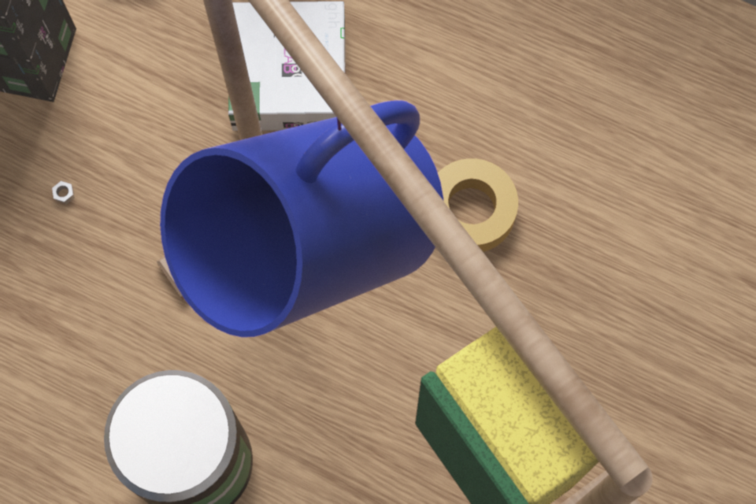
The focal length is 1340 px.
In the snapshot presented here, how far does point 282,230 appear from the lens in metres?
0.65

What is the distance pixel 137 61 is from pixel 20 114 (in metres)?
0.09

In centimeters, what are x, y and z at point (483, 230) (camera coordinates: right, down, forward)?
(6.9, -1.4, 87.8)

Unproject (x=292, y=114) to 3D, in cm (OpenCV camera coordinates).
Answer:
(-5.7, -9.1, 89.4)

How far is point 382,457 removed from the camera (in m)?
0.85

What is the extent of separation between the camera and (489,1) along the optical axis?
3.112ft

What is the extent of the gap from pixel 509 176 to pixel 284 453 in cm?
23.9

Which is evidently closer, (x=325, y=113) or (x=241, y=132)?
(x=241, y=132)

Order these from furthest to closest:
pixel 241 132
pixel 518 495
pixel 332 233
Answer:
pixel 241 132, pixel 332 233, pixel 518 495

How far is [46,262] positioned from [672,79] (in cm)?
44.5

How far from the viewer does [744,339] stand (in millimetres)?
875

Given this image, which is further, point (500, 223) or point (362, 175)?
point (500, 223)

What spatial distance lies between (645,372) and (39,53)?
17.54 inches

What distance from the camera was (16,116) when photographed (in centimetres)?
92.4

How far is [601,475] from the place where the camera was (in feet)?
2.75

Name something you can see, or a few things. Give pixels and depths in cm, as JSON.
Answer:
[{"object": "nut", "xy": [60, 187], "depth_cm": 90.4}]

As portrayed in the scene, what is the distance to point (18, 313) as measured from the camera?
2.894 feet

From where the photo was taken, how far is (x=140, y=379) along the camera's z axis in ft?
2.49
